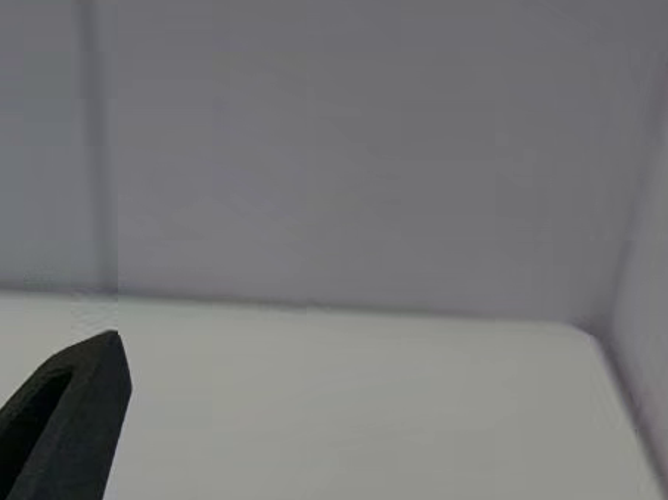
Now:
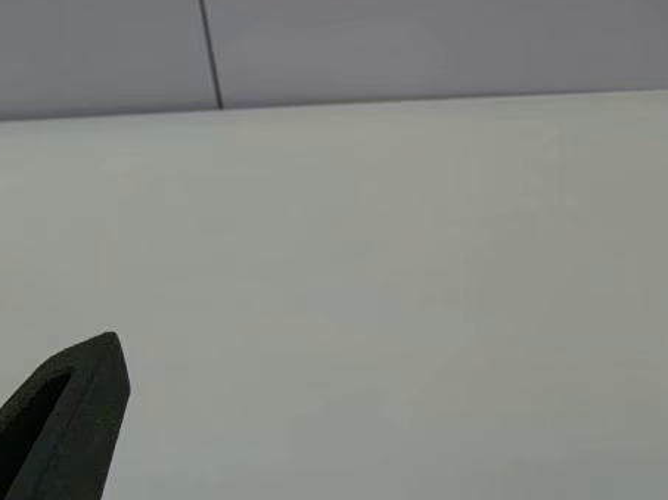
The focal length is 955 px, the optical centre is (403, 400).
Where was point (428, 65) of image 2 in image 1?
[315, 278]
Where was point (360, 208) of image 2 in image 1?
[238, 428]
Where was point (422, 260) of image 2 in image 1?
[295, 495]
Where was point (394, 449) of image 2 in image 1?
out of view
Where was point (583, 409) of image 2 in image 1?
out of view
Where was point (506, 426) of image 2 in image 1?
out of view
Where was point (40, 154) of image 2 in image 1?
out of view
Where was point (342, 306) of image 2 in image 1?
out of view
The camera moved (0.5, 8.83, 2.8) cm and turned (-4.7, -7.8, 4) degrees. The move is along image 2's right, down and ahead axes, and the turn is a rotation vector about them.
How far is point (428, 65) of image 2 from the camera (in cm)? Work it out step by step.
In image 1: (315, 278)
Lens distortion: small
Without the rotation = (315, 278) rotated by (4.7, 7.8, -4) degrees = (434, 200)
Shift in y = 200 − 65 = 135 px
Pixels from centre = 200 − 400 = -200 px
Depth = (focal length × move down − pixels from centre × move ahead) ÷ shift = (955 × 8.83 − (-200) × 2.8) ÷ 135 = (8432.65 − (-560)) ÷ 135 = 8992.65 ÷ 135 = 66.6 cm
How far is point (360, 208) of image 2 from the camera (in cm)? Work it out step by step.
In image 1: (238, 428)
Lens distortion: small
Without the rotation = (238, 428) rotated by (4.7, 7.8, -4) degrees = (369, 356)
Shift in y = 356 − 208 = 148 px
Pixels from centre = 356 − 400 = -44 px
Depth = (focal length × move down − pixels from centre × move ahead) ÷ shift = (955 × 8.83 − (-44) × 2.8) ÷ 148 = (8432.65 − (-123.2)) ÷ 148 = 8555.85 ÷ 148 = 57.8 cm
